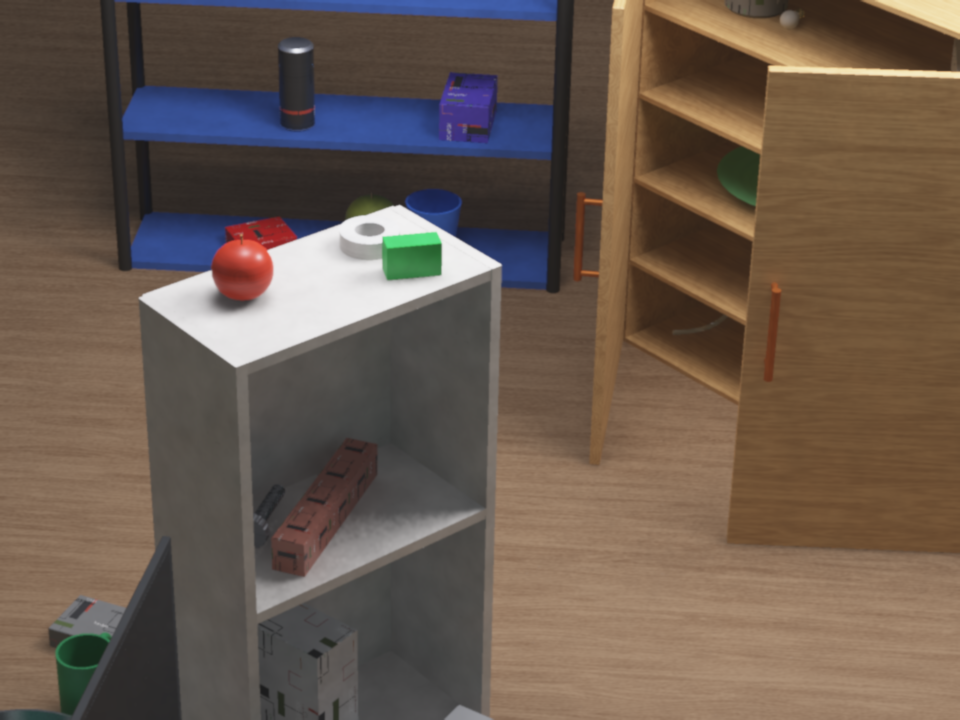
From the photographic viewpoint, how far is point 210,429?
7.385 ft

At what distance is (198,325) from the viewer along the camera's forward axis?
223.7 cm

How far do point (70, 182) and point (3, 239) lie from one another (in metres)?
0.22

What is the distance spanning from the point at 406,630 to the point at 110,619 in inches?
14.23

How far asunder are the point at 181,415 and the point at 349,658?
1.283 feet

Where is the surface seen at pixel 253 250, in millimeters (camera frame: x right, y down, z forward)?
(-221, -107, 2255)

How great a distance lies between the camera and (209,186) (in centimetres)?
382.8

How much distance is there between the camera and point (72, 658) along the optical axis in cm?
264.6

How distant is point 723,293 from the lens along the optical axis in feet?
10.71

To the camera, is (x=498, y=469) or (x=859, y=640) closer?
(x=859, y=640)

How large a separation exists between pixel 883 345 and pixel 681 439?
1.475 feet

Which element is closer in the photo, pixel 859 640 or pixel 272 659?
pixel 272 659

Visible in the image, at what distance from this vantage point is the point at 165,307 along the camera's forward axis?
2265 mm

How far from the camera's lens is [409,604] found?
2.69m

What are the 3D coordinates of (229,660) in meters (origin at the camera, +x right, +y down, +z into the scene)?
(-0.258, 0.309, 2.382)

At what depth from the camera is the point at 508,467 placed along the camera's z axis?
3.12m

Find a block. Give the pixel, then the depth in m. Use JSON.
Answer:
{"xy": [412, 255], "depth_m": 2.312}

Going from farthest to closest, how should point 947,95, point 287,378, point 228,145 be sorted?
point 228,145 > point 947,95 > point 287,378
